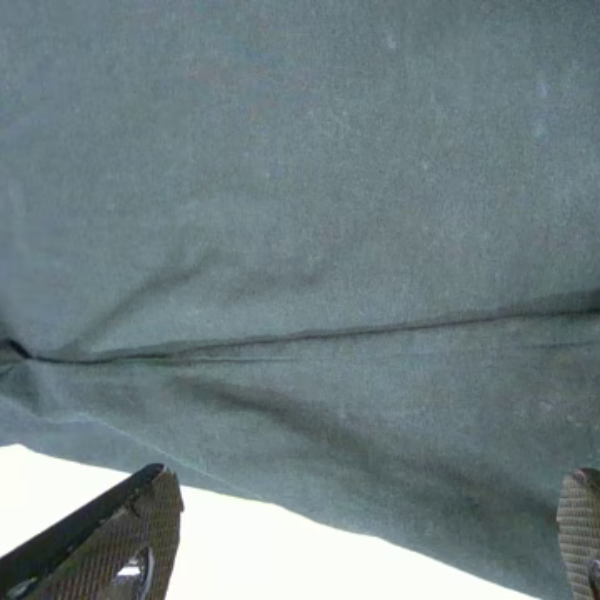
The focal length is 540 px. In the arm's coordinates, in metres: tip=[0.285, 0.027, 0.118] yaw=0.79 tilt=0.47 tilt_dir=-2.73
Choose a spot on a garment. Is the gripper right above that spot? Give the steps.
Garment: pixel (352, 255)
Spot straight below the gripper: (513, 311)
Error right in the image ≈ -0.069 m
Error up in the image ≈ 0.014 m
Image right, in the arm's axes = (cos(yaw), sin(yaw)) = (cos(0.79), sin(0.79)) = (0.704, 0.710)
Image up, in the arm's axes = (-sin(yaw), cos(yaw)) = (-0.710, 0.704)
Move = error right × image right + error up × image up = -0.069 × (0.704, 0.710) + 0.014 × (-0.710, 0.704) = (-0.059, -0.039) m
Target = tip + move = (0.285, 0.027) + (-0.059, -0.039) = (0.226, -0.012) m
Distance to move = √((-0.059)² + (-0.039)²) = 0.071 m
Lined up (within 0.02 m)? 0.071 ≥ 0.02, so no
